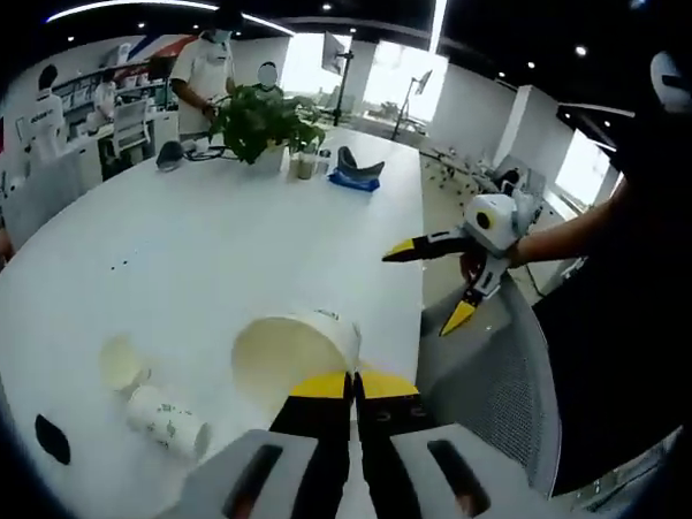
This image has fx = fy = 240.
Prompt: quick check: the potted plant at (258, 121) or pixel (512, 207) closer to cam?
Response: pixel (512, 207)

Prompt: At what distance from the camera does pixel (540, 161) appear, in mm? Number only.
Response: 3136

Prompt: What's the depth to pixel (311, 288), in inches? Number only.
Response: 17.1

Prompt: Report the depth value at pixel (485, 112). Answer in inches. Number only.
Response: 155.0

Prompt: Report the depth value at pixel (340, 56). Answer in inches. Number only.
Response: 65.3

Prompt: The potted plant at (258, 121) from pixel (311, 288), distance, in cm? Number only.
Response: 51.5

